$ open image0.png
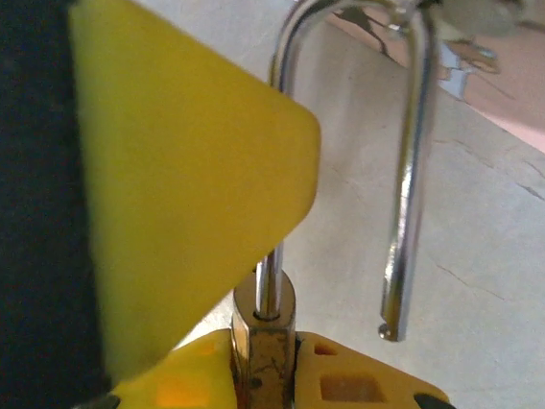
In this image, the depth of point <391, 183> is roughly 10.4 centimeters.
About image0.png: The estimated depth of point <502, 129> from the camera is 9.5 centimeters.
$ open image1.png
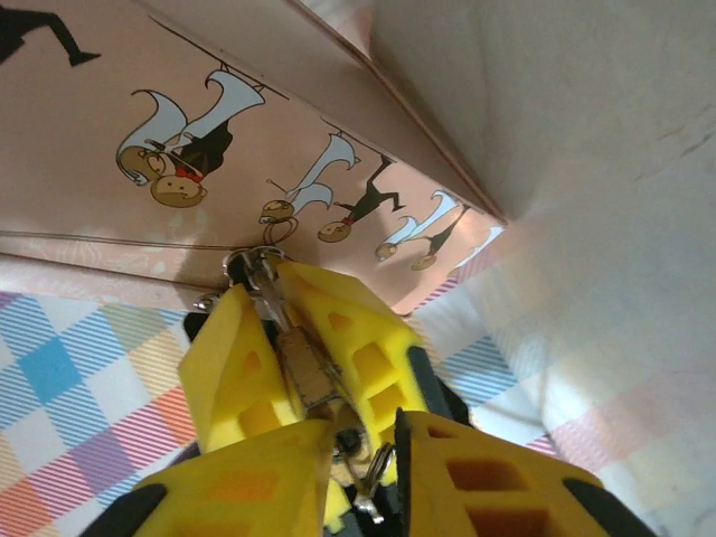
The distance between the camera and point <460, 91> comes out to 18.0 centimeters.
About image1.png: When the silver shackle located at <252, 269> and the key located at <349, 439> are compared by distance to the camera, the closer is the key.
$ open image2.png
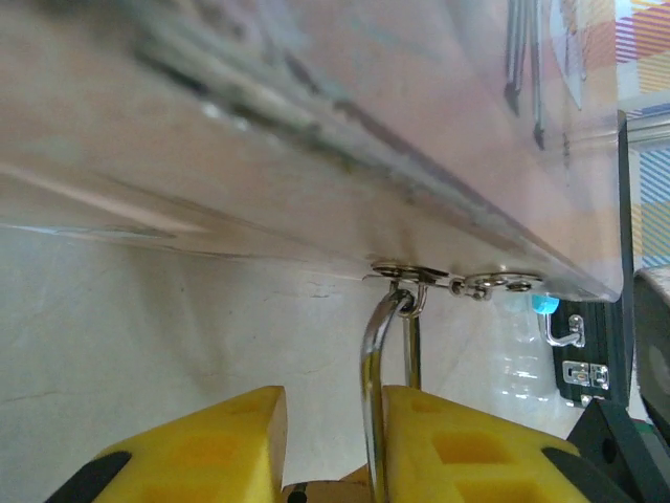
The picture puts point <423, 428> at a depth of 7.0 centimeters.
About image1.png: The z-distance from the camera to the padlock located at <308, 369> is 9.8 centimeters.
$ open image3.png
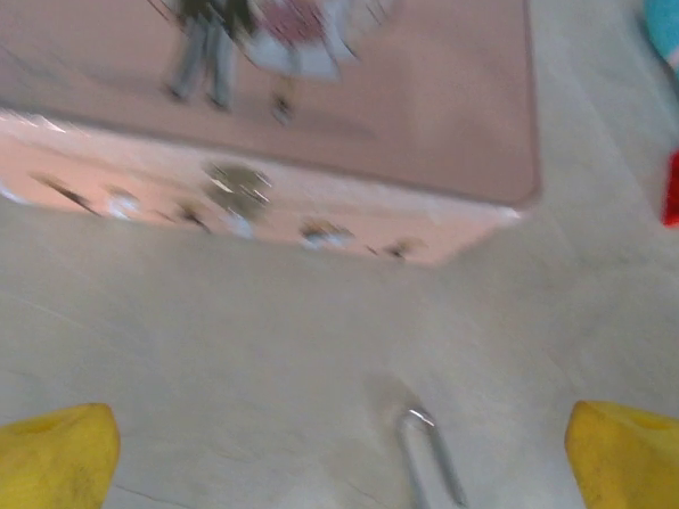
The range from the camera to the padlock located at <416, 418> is 22.9 centimeters.
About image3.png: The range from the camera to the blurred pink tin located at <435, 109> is 18.4 centimeters.
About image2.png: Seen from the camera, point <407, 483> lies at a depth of 6.4 centimeters.
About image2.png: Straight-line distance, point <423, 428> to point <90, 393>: 7.3 centimeters.
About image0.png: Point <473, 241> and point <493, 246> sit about 0.5 centimeters from each other.
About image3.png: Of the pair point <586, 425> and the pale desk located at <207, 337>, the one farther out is the pale desk located at <207, 337>.
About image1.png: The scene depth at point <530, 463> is 6.7 centimeters.
